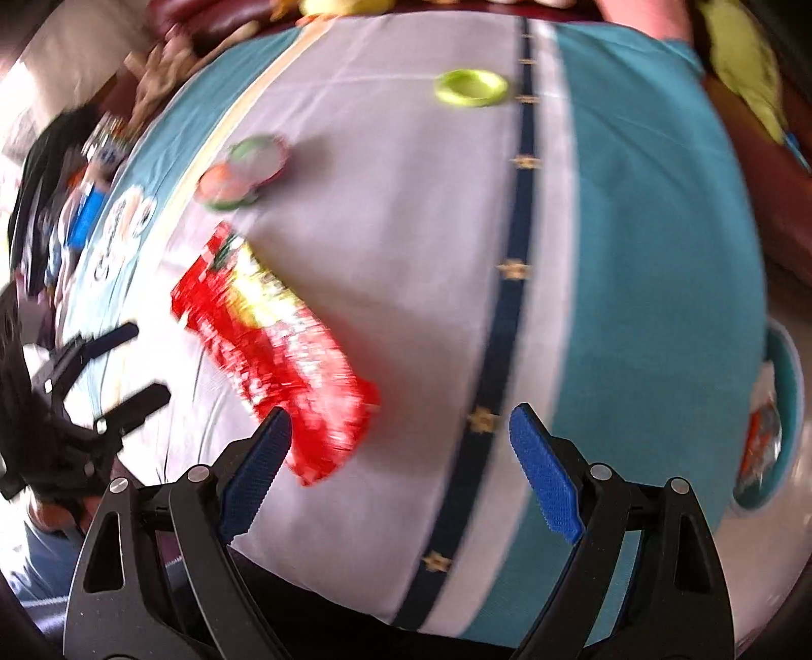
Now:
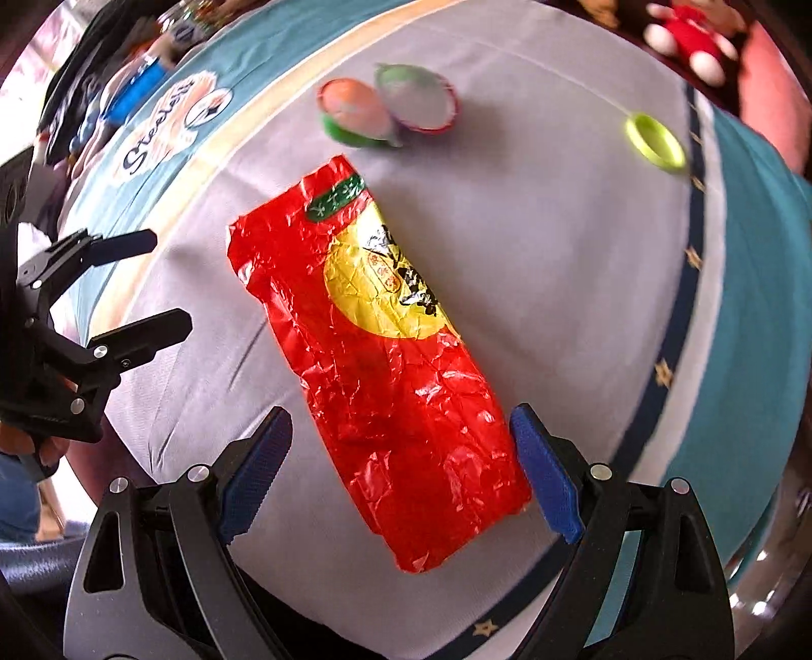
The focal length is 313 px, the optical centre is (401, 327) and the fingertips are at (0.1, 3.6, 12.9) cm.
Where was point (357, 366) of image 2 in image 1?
[250, 349]
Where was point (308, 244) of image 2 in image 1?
[215, 288]
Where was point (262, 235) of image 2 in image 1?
[188, 292]
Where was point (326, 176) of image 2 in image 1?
[216, 240]
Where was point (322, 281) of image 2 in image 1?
[226, 307]
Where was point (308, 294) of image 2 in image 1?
[220, 318]
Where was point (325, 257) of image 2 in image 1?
[225, 292]
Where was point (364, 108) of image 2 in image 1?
[234, 181]
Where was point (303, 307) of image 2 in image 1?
[218, 327]
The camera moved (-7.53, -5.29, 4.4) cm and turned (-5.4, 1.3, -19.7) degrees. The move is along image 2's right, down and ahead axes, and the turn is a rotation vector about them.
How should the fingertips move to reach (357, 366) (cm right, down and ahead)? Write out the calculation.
Same point in image 1: (250, 349)
Lens distortion: too large to triangulate
Estimated depth: about 13.4 cm
Right of the camera = (x - centre x) * depth / focal length = (357 - 401) * 13.4 / 313 = -1.9 cm
Down from the camera = (y - centre y) * depth / focal length = (366 - 327) * 13.4 / 313 = 1.7 cm
From the fingertips = (right, down, depth) - fingertips = (-1.9, 1.7, 13.4) - (0.1, 3.6, 12.9) = (-2.0, -1.9, 0.5) cm
Between the fingers? maybe
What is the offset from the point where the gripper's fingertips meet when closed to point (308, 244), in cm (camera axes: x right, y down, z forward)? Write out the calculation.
Same point in image 1: (215, 288)
Lens distortion: too large to triangulate
Estimated depth: about 14.8 cm
Right of the camera: about -4.6 cm
Down from the camera: about -4.2 cm
From the fingertips = (right, down, depth) - fingertips = (-4.6, -4.2, 14.8) - (0.1, 3.6, 12.9) = (-4.7, -7.8, 1.9) cm
Between the fingers? no
